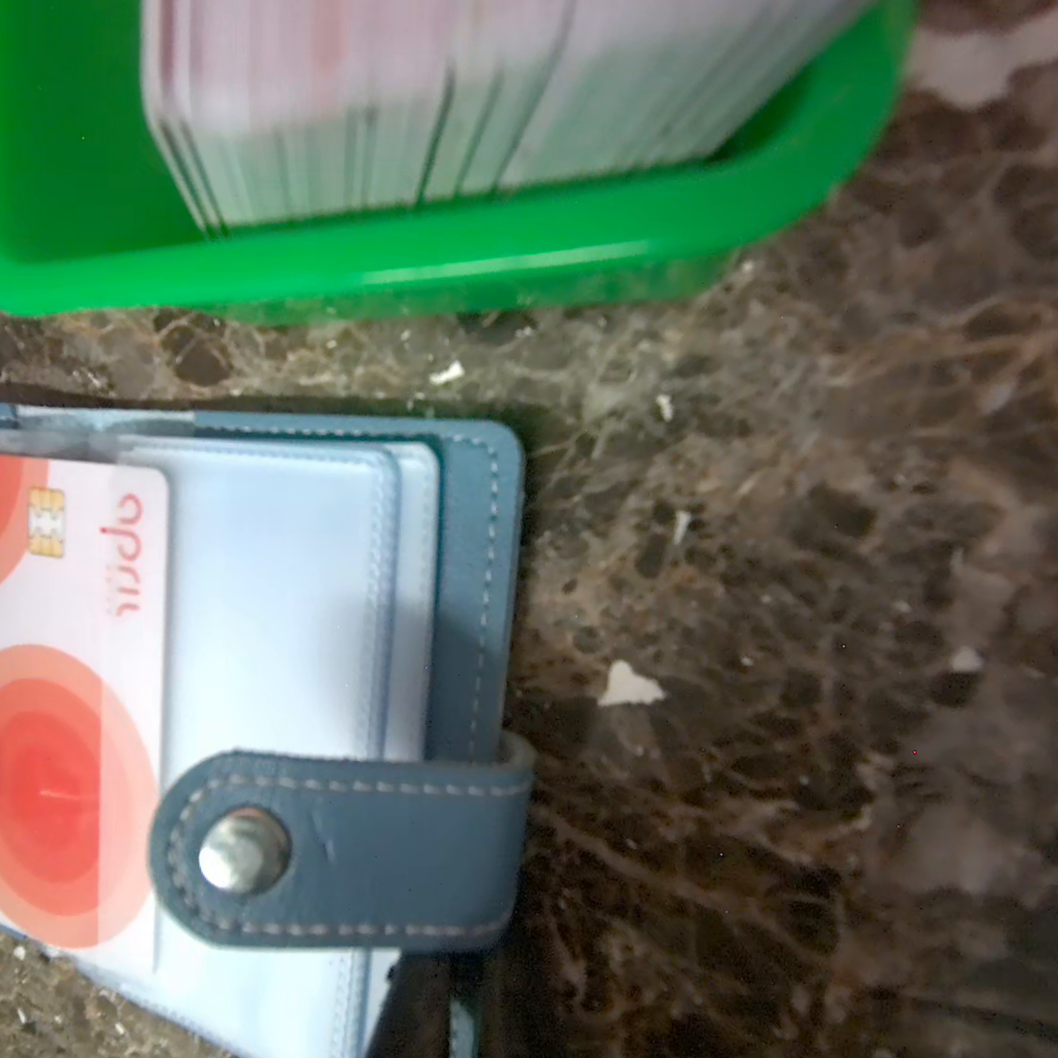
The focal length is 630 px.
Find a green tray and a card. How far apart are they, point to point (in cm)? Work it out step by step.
Green tray: pixel (76, 235), depth ≈ 7.8 cm
Card: pixel (51, 528), depth ≈ 10.7 cm
Gap in the image plane ≈ 3.9 cm
Depth gap = 10.7 − 7.8 = 2.9 cm
Distance = √(gap in the image plane² + depth gap²) = √(3.9² + 2.9²) = 4.9 cm
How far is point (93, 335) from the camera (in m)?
0.124
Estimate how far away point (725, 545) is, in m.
0.084
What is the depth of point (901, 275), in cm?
7.5
